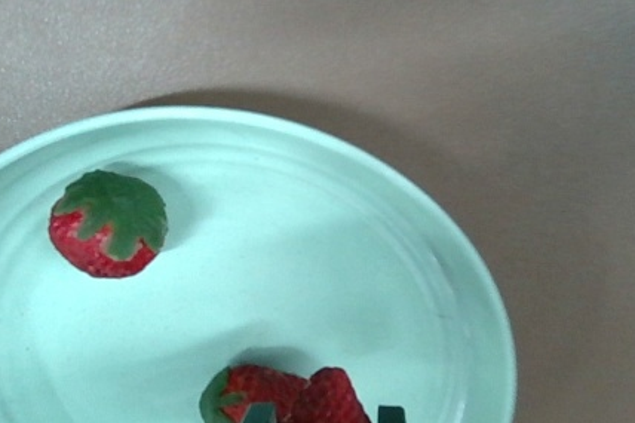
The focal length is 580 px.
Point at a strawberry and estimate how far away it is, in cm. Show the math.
Pixel: (107, 221)
Opposite edges: (63, 193), (155, 254)
Apparent size = √((155 − 63)² + (254 − 193)²) = 110 px
Real size ≈ 2.9 cm
Depth = focal length × real size ÷ apparent size = 580 × 2.9 ÷ 110 = 15.3 cm
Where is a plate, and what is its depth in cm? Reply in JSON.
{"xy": [37, 377], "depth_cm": 19.9}
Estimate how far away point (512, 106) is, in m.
0.183
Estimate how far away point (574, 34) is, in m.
0.176
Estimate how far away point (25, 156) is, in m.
0.152
